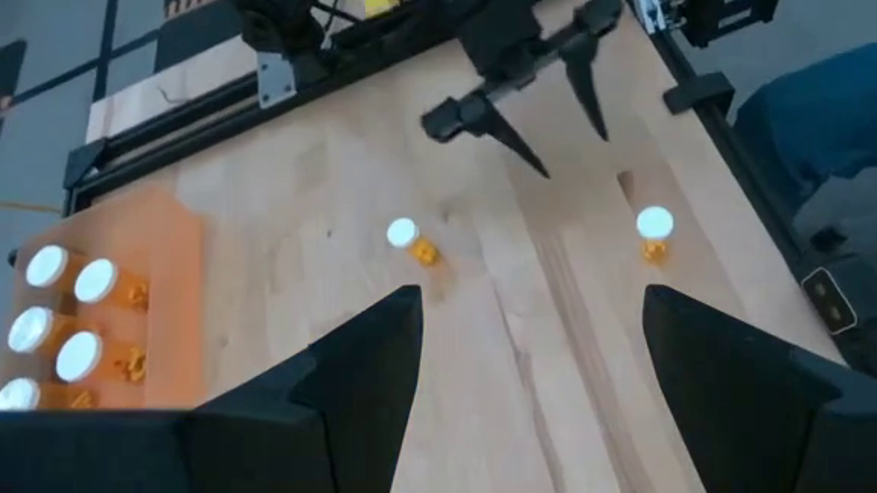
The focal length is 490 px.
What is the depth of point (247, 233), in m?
0.55
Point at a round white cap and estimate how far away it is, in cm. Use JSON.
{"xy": [79, 355], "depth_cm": 45.8}
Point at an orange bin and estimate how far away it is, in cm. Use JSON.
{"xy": [140, 232], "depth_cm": 56.9}
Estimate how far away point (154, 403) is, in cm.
42.7
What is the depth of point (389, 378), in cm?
8.3
